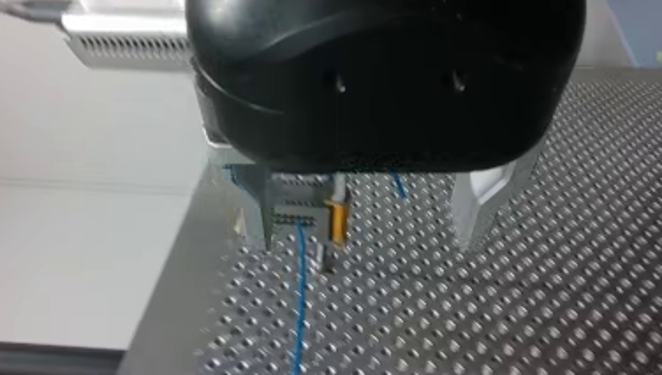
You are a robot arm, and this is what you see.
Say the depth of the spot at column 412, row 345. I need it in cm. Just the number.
39.2
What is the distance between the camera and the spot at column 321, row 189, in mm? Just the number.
323
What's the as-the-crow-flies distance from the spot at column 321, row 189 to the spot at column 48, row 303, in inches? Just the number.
48.3
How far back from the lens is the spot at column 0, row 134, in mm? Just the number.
1563
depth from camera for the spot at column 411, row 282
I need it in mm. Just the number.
447
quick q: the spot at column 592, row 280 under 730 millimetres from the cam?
yes
